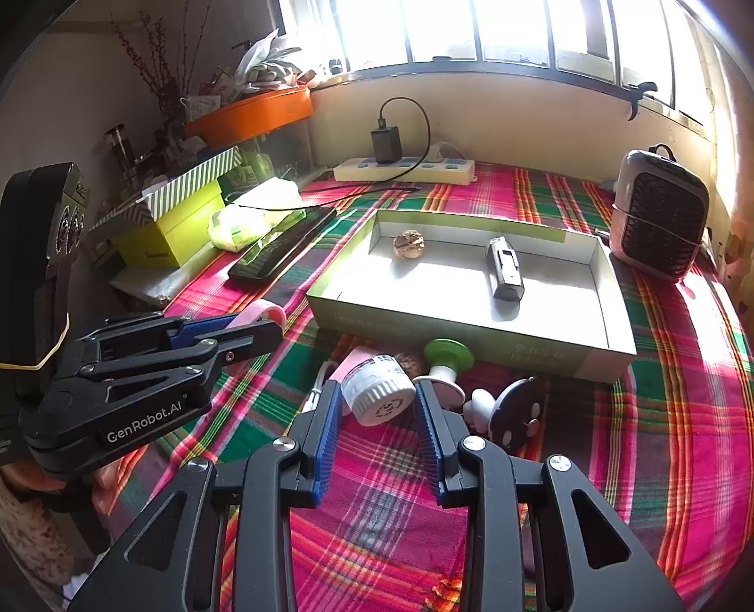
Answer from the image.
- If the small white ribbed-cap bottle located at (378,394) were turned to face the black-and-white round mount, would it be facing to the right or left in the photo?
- Right.
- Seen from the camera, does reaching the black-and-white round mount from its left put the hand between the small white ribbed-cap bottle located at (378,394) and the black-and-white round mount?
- Yes.
